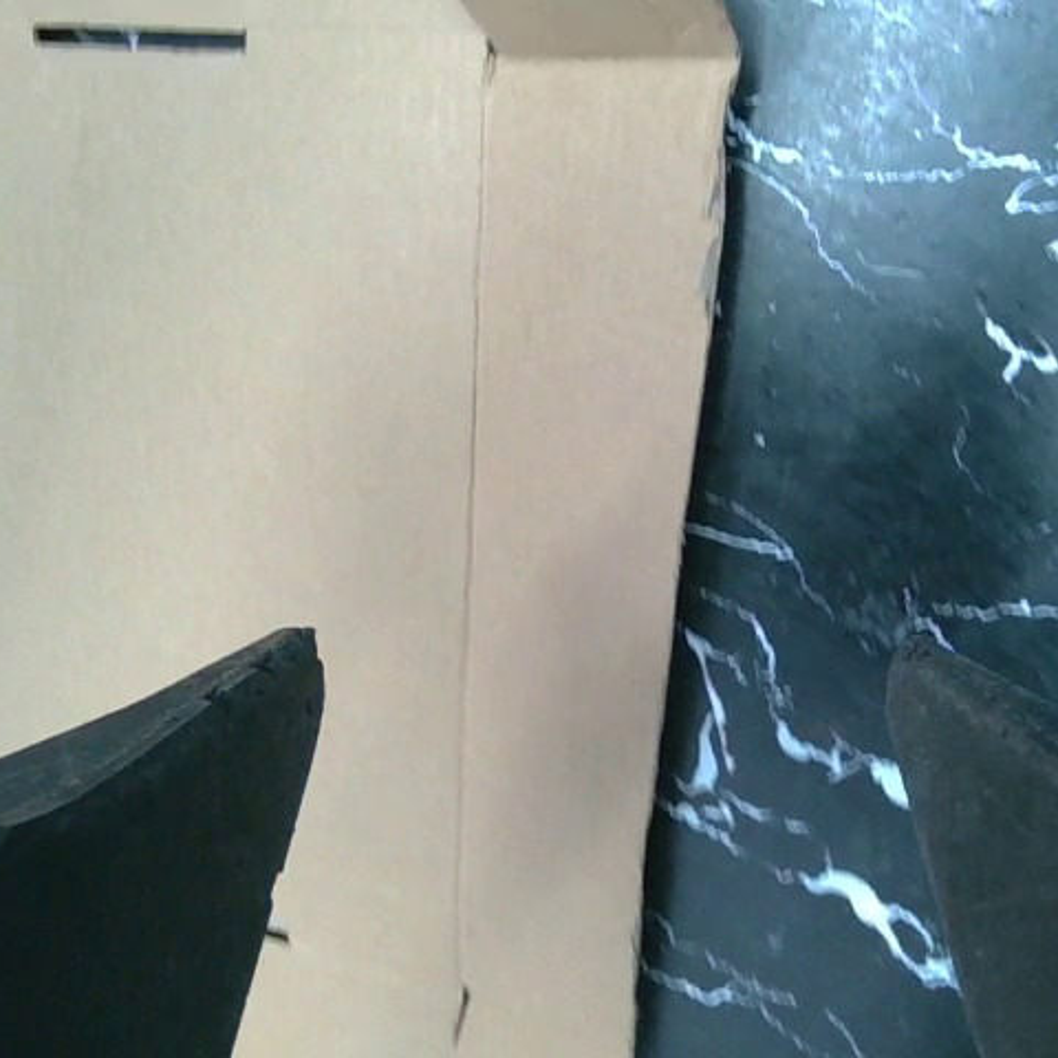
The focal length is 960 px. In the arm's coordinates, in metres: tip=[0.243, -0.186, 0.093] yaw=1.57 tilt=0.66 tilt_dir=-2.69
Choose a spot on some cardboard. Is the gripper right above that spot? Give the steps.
Cardboard: pixel (210, 285)
Spot straight below the gripper: (714, 526)
Gap right in the image ≈ -0.133 m
Gap up in the image ≈ 0.053 m
Image right, in the arm's axes = (cos(yaw), sin(yaw)) = (cos(1.57), sin(1.57)) = (0.001, 1.000)
Image up, in the arm's axes = (-sin(yaw), cos(yaw)) = (-1.000, 0.001)
Move = gap right · image right + gap up · image up = -0.133 · (0.001, 1.000) + 0.053 · (-1.000, 0.001) = (-0.053, -0.133) m
Target = tip + move = (0.243, -0.186) + (-0.053, -0.133) = (0.190, -0.319) m
Distance to move = √((-0.053)² + (-0.133)²) = 0.143 m
Lined up (within 0.02 m)? 0.143 ≥ 0.02, so no
